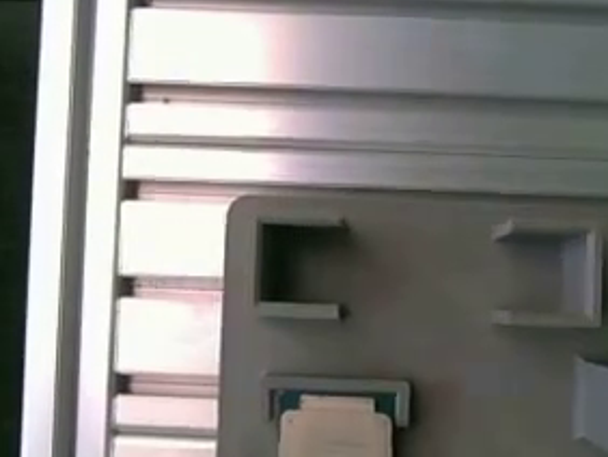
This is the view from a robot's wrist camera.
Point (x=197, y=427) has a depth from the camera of 35 cm.
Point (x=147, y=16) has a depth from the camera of 36 cm.
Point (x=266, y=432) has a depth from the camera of 34 cm.
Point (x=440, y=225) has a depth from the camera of 34 cm.
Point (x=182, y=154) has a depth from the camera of 36 cm.
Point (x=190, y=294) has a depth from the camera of 35 cm.
